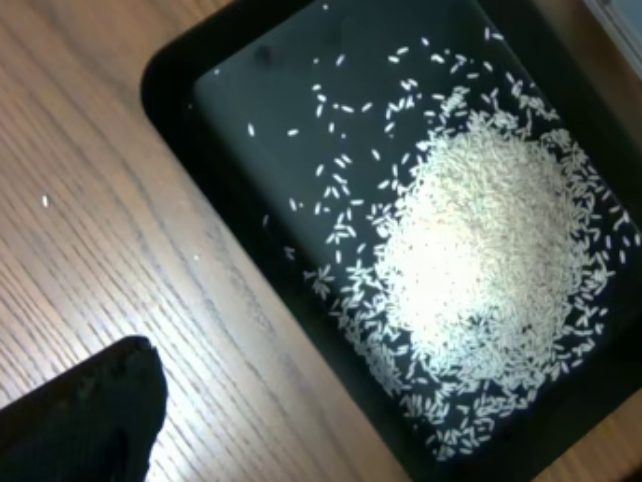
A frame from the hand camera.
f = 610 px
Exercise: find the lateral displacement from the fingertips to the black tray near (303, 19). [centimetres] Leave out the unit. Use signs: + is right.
-6.0
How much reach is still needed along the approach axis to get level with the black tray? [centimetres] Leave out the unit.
25.5
